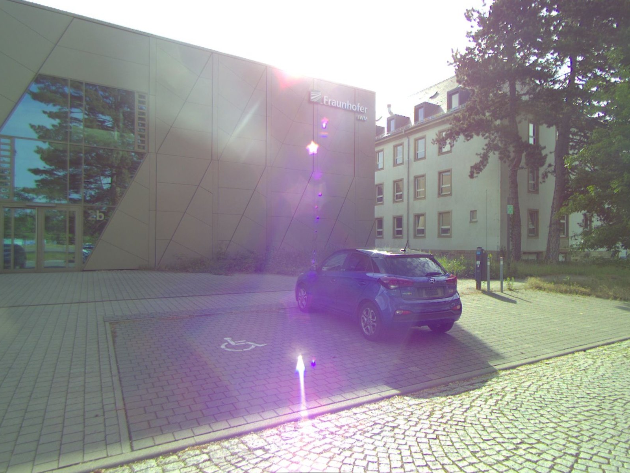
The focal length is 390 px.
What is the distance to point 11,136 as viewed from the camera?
14490mm

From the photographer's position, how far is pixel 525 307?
9.52 metres

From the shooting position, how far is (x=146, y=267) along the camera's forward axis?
52.6ft

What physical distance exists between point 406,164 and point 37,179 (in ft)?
112

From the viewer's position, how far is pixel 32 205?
1481cm

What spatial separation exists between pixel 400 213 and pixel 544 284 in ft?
81.5

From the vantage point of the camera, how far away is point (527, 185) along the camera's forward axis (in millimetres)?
30262

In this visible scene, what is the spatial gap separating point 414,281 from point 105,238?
14157 mm

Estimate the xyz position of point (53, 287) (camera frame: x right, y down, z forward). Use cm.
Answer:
(-731, 136, 1082)

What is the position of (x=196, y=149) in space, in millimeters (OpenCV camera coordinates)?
(-5479, -3857, 17937)

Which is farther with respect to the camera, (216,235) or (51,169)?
(51,169)

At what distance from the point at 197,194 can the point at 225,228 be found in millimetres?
1966

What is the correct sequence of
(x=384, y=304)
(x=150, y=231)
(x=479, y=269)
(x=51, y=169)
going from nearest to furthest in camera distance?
1. (x=384, y=304)
2. (x=479, y=269)
3. (x=150, y=231)
4. (x=51, y=169)

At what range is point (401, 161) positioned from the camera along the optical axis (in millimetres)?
37993

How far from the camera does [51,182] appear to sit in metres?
35.5

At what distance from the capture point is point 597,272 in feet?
52.6

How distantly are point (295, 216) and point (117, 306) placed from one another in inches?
499

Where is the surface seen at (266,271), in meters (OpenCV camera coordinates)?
(-2.02, 1.39, 16.05)

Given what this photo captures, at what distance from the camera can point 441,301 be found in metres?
6.41

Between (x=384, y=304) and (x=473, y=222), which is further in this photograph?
(x=473, y=222)

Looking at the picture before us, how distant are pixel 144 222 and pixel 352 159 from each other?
38.3 ft

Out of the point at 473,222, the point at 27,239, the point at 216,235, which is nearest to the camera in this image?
the point at 27,239

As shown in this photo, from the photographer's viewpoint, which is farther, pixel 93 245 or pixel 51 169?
pixel 51 169
